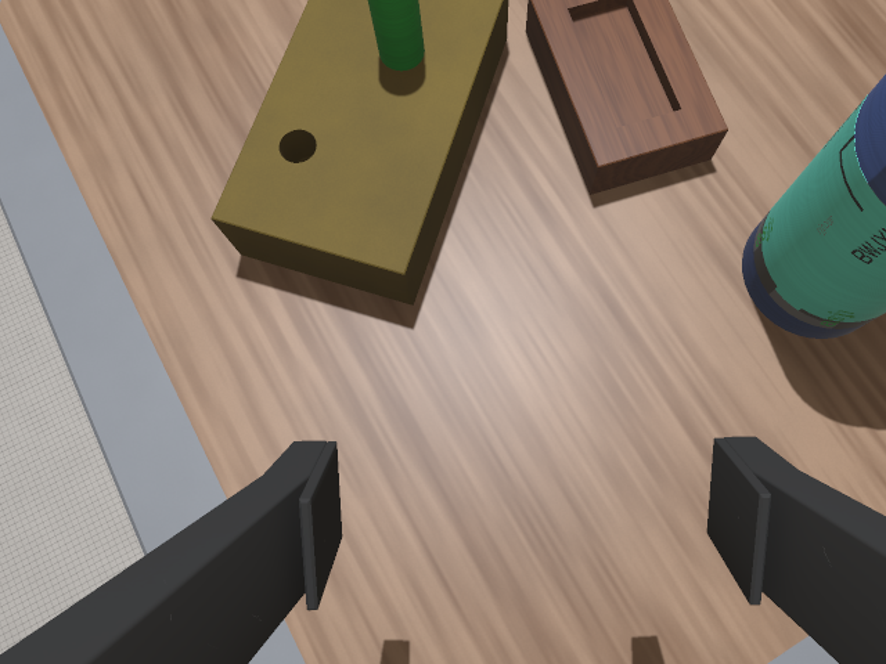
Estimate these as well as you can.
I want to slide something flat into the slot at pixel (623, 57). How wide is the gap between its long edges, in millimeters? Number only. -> 29
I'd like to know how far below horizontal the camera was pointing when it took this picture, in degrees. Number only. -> 73
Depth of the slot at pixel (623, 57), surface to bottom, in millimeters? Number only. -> 8
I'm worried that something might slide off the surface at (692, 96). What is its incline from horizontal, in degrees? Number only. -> 0
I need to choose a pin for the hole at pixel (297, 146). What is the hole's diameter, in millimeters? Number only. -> 15
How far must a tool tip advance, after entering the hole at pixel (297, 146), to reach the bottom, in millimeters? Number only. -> 21
